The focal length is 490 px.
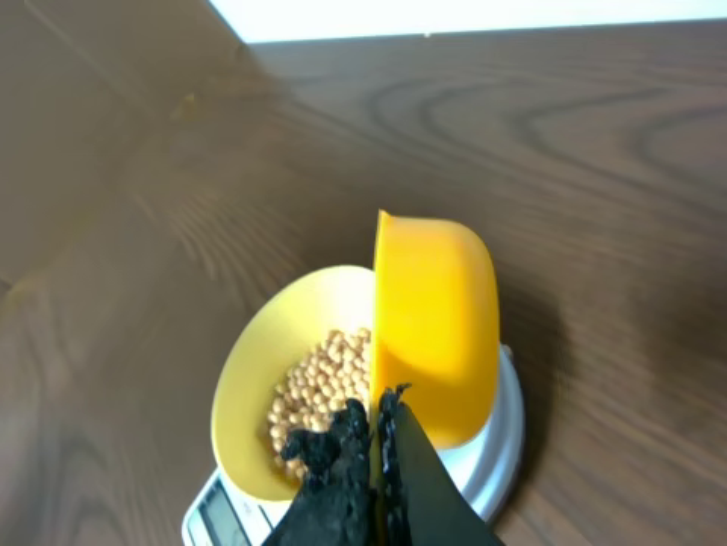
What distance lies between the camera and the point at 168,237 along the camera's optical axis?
620 mm

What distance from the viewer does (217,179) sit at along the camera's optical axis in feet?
2.081

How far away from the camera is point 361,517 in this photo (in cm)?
6.1

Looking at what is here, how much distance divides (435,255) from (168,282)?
0.495 meters

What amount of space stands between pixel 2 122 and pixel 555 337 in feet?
2.883

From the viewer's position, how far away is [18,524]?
45.6 centimetres

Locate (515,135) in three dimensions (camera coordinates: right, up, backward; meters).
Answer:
(0.114, 0.103, -0.369)

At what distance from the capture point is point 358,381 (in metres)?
0.261

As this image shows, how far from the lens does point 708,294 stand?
0.769 ft

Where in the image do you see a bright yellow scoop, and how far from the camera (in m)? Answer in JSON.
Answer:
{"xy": [436, 326], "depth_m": 0.109}

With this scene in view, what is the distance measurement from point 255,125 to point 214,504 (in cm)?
49.7

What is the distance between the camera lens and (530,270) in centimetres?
29.7

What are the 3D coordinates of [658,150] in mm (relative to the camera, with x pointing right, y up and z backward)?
(176, 73, -293)

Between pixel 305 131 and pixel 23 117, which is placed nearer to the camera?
pixel 305 131

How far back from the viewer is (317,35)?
0.707 m

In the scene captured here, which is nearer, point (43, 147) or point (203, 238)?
point (203, 238)

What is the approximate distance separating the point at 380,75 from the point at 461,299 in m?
0.487

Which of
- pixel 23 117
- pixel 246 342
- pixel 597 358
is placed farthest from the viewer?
pixel 23 117
